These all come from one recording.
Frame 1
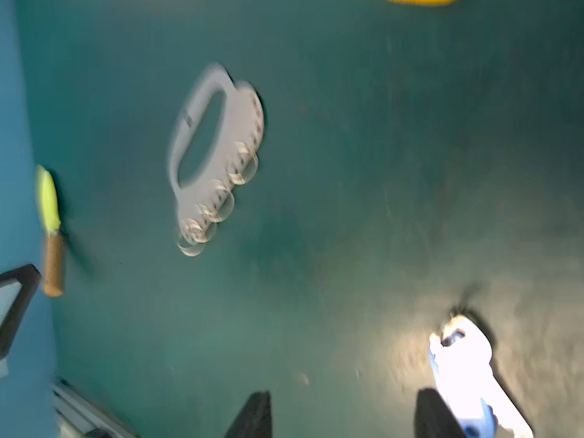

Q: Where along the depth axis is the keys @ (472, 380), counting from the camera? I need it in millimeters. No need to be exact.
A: 177 mm
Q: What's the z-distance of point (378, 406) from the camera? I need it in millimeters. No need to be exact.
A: 223 mm
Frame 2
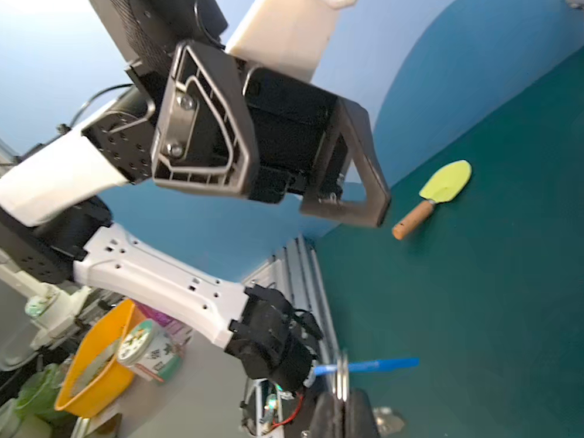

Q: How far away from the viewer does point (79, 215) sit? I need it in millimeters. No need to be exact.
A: 456 mm
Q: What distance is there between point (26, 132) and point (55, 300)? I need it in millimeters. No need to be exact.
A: 803 mm
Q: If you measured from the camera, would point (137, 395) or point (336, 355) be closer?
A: Point (336, 355)
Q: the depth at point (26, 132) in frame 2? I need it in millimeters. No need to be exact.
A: 716 mm
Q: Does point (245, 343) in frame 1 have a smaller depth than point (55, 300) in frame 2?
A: Yes
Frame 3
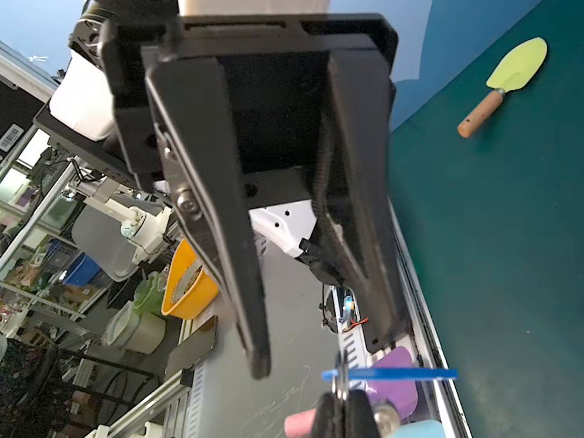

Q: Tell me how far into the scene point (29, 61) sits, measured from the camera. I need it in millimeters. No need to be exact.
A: 695 mm
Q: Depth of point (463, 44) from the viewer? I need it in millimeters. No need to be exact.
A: 666 mm
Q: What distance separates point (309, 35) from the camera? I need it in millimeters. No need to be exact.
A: 125 mm
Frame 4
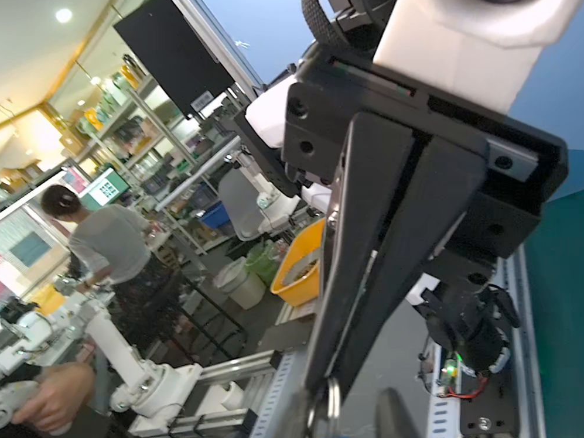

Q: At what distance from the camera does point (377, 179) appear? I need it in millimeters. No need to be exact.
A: 111 mm
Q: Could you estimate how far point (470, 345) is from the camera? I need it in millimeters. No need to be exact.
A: 479 mm
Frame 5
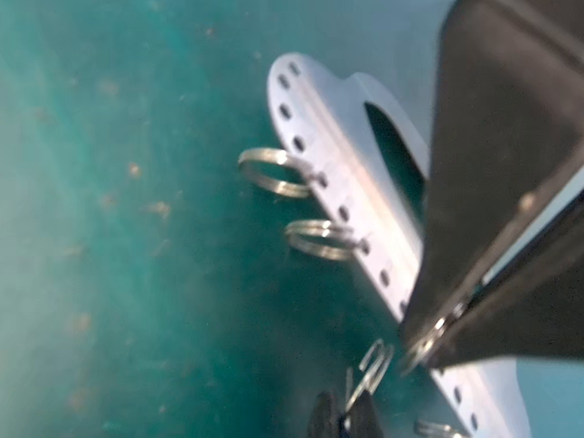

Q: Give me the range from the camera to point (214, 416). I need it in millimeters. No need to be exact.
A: 116 mm
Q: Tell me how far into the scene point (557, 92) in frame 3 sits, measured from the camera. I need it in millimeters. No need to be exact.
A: 487 mm
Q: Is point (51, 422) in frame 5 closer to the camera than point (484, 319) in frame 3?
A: Yes
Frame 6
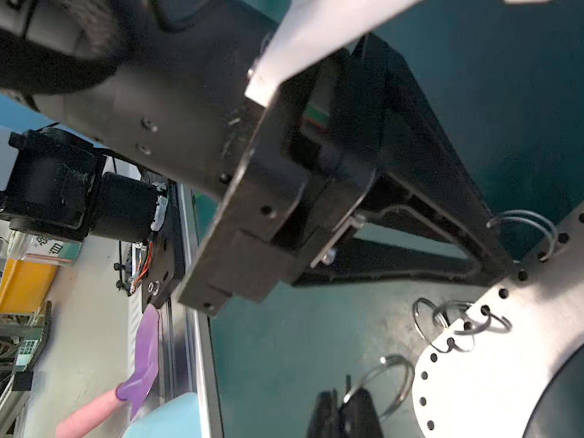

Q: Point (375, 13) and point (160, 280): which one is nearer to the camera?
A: Point (375, 13)
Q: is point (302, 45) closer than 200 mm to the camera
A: Yes
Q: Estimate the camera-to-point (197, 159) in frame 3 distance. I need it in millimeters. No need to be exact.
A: 117 mm
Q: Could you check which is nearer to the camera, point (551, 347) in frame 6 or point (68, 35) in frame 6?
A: Point (68, 35) in frame 6
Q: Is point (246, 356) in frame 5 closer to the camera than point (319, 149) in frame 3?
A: Yes
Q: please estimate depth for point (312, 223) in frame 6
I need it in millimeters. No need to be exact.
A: 104 mm
